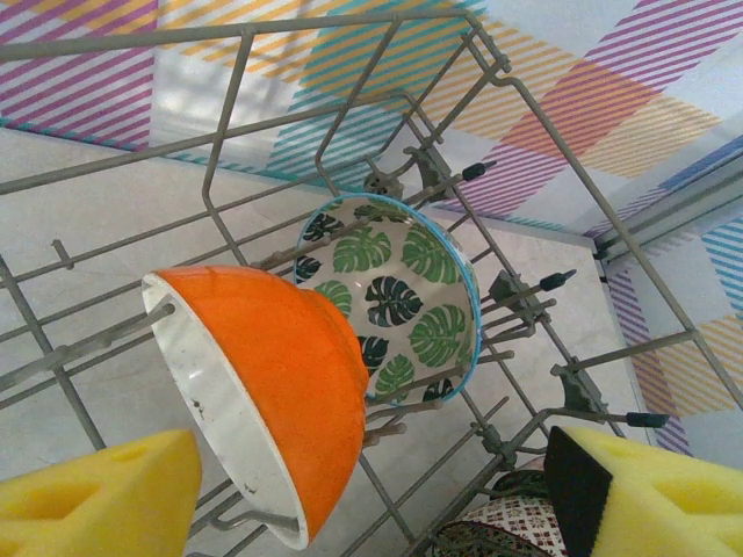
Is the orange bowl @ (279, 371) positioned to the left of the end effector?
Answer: yes
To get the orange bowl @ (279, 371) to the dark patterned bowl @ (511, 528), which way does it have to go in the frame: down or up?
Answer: down
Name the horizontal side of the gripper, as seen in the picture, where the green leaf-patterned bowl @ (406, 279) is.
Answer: right
